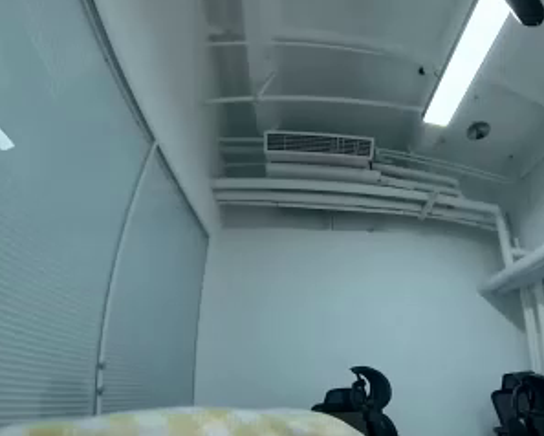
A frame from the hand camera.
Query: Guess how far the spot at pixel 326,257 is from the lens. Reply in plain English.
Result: Maybe 2.66 m.
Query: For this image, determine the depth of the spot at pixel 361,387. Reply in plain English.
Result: It's about 0.90 m away.
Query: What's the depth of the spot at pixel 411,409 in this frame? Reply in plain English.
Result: The spot at pixel 411,409 sits about 1.73 m away.
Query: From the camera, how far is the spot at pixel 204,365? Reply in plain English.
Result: I'd say 2.06 m.
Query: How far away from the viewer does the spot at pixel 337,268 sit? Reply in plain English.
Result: 2.59 m, roughly.
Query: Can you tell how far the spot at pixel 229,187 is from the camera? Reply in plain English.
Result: Looks like 2.62 m.
